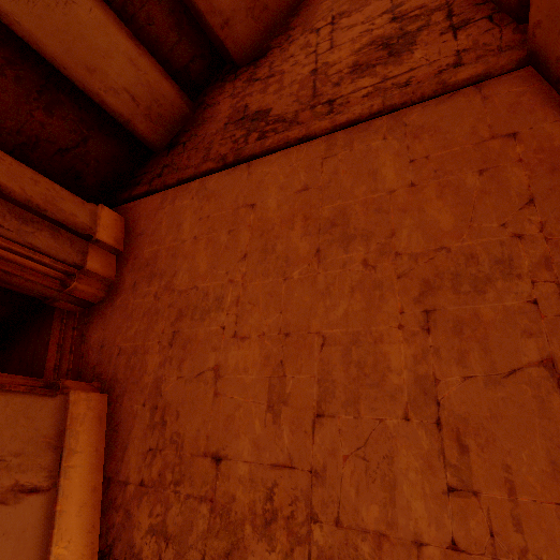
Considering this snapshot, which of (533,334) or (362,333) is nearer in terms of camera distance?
(533,334)

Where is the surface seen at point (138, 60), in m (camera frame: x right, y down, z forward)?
(-2.24, -3.51, 5.30)

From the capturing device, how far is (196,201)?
514cm

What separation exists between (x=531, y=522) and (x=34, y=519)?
13.2 feet

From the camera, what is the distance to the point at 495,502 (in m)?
2.28

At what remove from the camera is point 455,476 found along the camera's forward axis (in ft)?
7.96

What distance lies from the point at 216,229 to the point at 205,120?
254 cm

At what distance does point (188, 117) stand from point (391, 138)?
13.4 feet

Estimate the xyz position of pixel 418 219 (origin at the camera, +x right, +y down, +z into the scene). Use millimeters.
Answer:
(1343, -596, 3256)

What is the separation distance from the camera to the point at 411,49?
4.15 metres

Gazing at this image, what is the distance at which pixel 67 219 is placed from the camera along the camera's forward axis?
493 centimetres

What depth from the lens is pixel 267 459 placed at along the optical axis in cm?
313

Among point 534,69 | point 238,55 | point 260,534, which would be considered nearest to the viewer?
point 260,534

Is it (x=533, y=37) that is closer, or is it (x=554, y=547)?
(x=554, y=547)

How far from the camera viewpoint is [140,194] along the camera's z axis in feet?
19.6

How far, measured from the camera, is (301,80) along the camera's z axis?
5.02 m

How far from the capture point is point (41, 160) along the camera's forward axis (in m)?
5.69

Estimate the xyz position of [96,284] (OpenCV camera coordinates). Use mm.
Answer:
(-2753, 51, 5217)

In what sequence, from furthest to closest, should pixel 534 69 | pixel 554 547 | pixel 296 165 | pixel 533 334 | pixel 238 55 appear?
pixel 238 55
pixel 296 165
pixel 534 69
pixel 533 334
pixel 554 547

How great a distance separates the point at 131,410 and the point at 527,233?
4440 millimetres

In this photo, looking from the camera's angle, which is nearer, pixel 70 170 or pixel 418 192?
pixel 418 192

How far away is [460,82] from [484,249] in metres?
2.03

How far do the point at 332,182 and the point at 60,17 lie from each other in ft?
14.4
